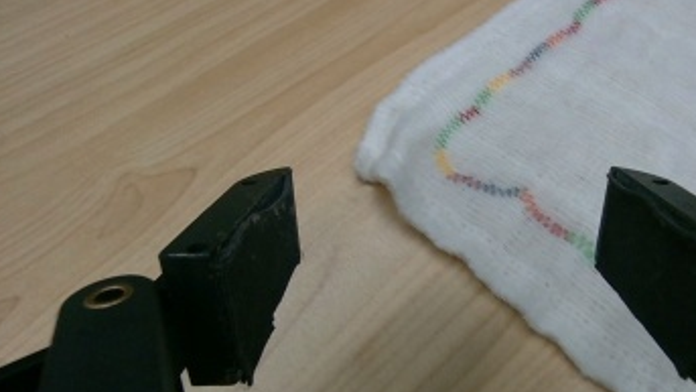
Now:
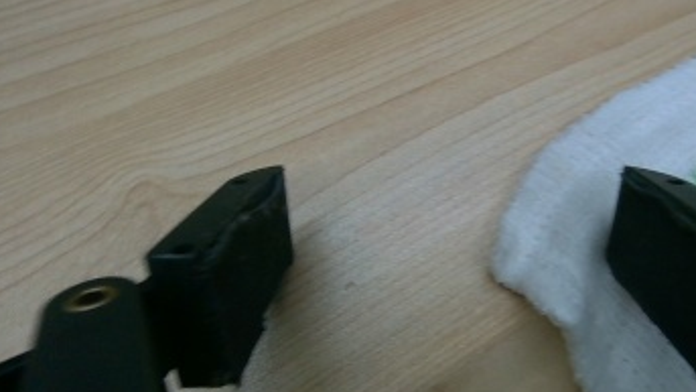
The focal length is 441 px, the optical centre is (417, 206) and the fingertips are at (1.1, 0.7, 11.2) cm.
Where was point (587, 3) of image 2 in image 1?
[409, 4]
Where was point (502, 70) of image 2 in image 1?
[356, 58]
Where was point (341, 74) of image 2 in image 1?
[249, 81]
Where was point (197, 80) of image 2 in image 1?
[150, 104]
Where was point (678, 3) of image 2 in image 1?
out of view
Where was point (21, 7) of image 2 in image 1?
[9, 80]
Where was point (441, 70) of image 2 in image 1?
[315, 66]
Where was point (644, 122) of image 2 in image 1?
[447, 71]
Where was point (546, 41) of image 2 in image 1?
[383, 34]
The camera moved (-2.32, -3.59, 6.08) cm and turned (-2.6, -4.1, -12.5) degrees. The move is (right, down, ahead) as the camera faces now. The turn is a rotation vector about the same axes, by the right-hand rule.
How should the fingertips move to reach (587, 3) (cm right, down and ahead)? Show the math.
In image 1: (409, 4)
Lens distortion: small
Without the rotation = (409, 4) rotated by (2.6, 4.1, 12.5) degrees = (488, -15)
Disparity in x = 488 - 587 = -99 px
Pixels from centre = 488 - 417 = 71 px
Depth = (focal length * move right - pixels from centre * move ahead) / disparity = (441 * (-2.32) - 71 * 6.08) / (-99) = (-1023.12 - 431.68) / (-99) = -1454.8 / (-99) = 14.7 cm
Right of the camera = (x - centre x) * depth / focal length = (587 - 417) * 14.7 / 441 = 5.7 cm
Down from the camera = (y - centre y) * depth / focal length = (3 - 206) * 14.7 / 441 = -6.8 cm
From the fingertips = (right, down, depth) - fingertips = (5.7, -6.8, 14.7) - (1.1, 0.7, 11.2) = (4.6, -7.5, 3.5) cm
Between the fingers? no
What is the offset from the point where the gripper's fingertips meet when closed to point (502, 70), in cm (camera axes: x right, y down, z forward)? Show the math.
In image 1: (356, 58)
Lens distortion: small
Without the rotation = (356, 58) rotated by (2.6, 4.1, 12.5) degrees = (423, 30)
Disparity in x = 423 - 502 = -79 px
Pixels from centre = 423 - 417 = 6 px
Depth = (focal length * move right - pixels from centre * move ahead) / disparity = (441 * (-2.32) - 6 * 6.08) / (-79) = (-1023.12 - 36.48) / (-79) = -1059.6 / (-79) = 13.4 cm
Right of the camera = (x - centre x) * depth / focal length = (502 - 417) * 13.4 / 441 = 2.6 cm
Down from the camera = (y - centre y) * depth / focal length = (70 - 206) * 13.4 / 441 = -4.1 cm
From the fingertips = (right, down, depth) - fingertips = (2.6, -4.1, 13.4) - (1.1, 0.7, 11.2) = (1.5, -4.8, 2.2) cm
Between the fingers? no
